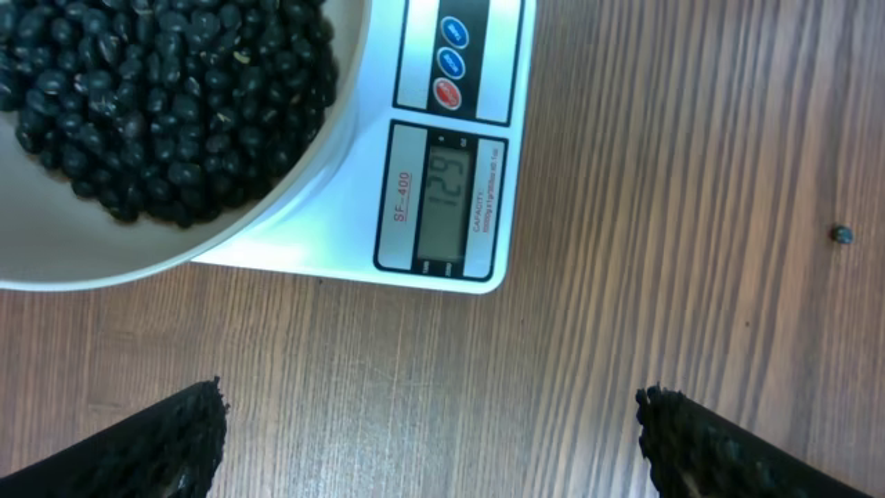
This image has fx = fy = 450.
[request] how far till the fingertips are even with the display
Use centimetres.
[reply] 13 cm.
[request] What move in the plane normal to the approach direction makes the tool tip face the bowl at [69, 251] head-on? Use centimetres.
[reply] 12 cm left / 1 cm up.
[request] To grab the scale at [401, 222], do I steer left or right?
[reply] Left.
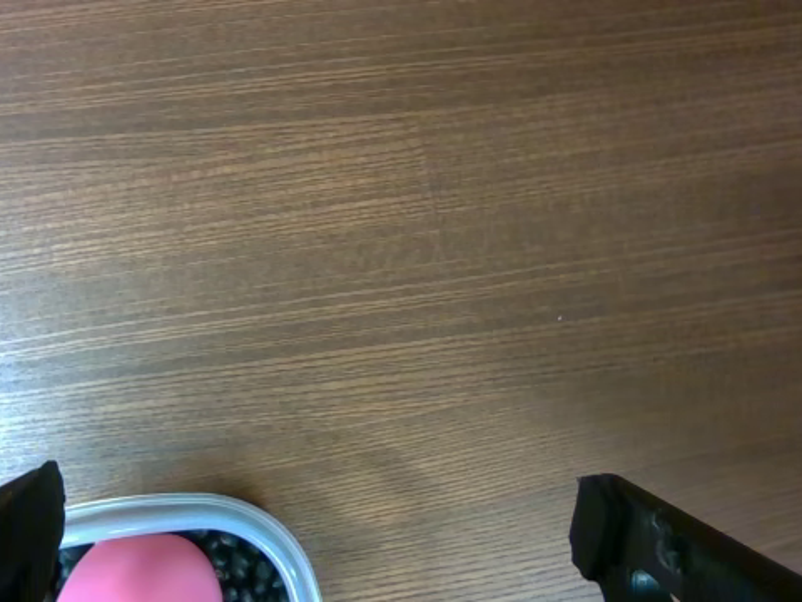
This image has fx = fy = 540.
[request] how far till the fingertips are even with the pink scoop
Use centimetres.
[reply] 7 cm.
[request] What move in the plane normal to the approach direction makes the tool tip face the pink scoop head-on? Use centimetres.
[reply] 7 cm left / 10 cm down.
